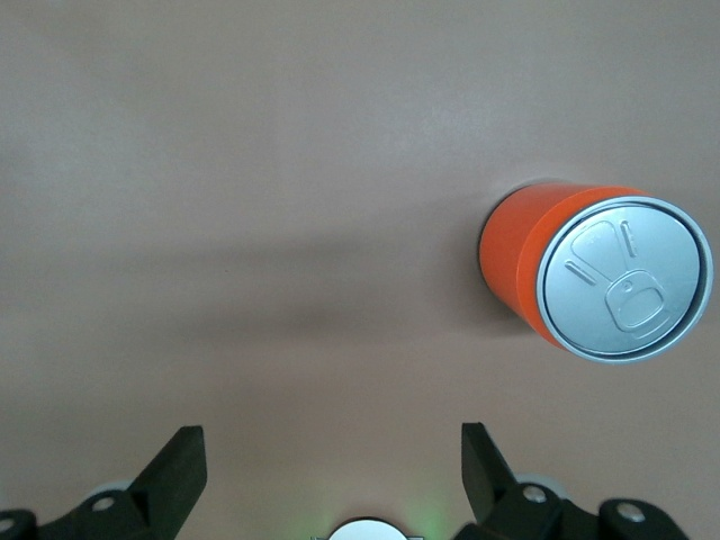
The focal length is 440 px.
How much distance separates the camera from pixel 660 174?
1.913 ft

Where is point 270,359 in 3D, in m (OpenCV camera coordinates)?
(-0.140, 0.133, 0.661)

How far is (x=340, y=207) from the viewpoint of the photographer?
608 millimetres

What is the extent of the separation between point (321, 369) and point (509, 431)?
0.307 m

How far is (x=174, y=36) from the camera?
566 mm

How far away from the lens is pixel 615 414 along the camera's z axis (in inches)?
26.00

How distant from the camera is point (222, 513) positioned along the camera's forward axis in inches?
28.55

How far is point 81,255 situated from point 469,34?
62.3 cm

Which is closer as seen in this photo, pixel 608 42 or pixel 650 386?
pixel 608 42

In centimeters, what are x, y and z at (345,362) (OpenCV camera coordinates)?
(-2.6, 13.7, 65.8)

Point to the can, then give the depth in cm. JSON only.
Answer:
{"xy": [595, 276], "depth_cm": 41.2}

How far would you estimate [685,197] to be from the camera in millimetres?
588

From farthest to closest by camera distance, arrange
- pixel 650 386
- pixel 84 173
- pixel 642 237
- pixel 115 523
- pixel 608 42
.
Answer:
1. pixel 650 386
2. pixel 84 173
3. pixel 608 42
4. pixel 642 237
5. pixel 115 523

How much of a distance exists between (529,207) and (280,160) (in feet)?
1.078

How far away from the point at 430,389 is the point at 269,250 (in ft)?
1.046

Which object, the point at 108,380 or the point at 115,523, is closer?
the point at 115,523

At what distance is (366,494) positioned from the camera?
0.707 metres

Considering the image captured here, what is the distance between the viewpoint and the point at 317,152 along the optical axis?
592mm
